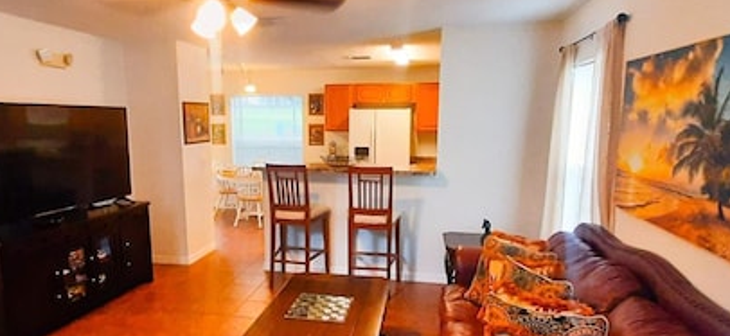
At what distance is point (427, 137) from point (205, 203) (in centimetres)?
349

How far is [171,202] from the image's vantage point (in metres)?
4.80

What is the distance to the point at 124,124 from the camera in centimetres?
411

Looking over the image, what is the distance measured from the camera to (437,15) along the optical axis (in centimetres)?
376

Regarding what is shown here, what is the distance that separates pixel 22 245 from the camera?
292 cm

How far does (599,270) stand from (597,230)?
49 centimetres

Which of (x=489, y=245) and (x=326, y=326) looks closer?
(x=326, y=326)

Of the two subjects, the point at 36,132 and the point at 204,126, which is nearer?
the point at 36,132

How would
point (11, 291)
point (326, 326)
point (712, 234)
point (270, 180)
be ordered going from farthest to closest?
point (270, 180) > point (11, 291) > point (326, 326) > point (712, 234)

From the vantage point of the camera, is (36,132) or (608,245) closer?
(608,245)

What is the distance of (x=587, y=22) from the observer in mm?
3472

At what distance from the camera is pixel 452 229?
176 inches

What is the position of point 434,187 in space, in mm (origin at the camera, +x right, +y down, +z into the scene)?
(600, 186, 4446)

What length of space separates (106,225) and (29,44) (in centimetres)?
151

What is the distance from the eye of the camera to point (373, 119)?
266 inches

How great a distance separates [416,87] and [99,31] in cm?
410

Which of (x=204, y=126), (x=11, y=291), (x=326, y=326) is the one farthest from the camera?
(x=204, y=126)

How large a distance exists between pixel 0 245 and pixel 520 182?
12.9 feet

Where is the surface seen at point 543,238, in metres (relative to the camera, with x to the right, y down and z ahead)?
(1.35, 0.54, 3.85)

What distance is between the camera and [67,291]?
3309 millimetres

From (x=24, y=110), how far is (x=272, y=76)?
4728 mm

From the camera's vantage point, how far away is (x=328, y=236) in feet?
14.8

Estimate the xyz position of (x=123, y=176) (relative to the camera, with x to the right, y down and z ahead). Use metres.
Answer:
(-2.12, 0.08, 4.09)
